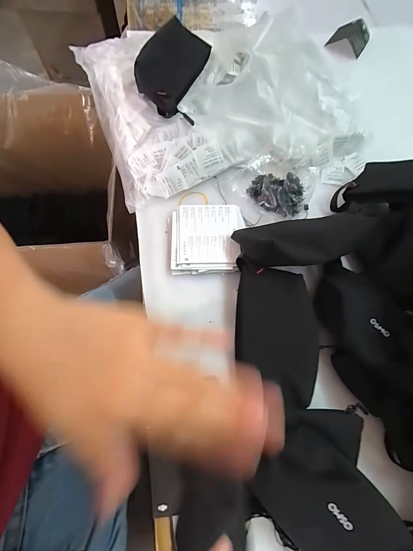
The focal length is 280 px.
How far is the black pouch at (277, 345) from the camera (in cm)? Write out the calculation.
Opposite edges: (293, 273), (286, 408)
True size ≈ 17.6 cm
Size in the image = sqrt((293 - 286)^2 + (408 - 273)^2) = 135 px
Depth = focal length * true size / size in the image = 280 * 17.6 / 135 = 36.5 cm
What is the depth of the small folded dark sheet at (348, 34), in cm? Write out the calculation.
Opposite edges: (324, 46), (367, 27)
True size ≈ 11.0 cm
Size in the image = sqrt((367 - 324)^2 + (46 - 27)^2) = 47 px
Depth = focal length * true size / size in the image = 280 * 11.0 / 47 = 65.5 cm
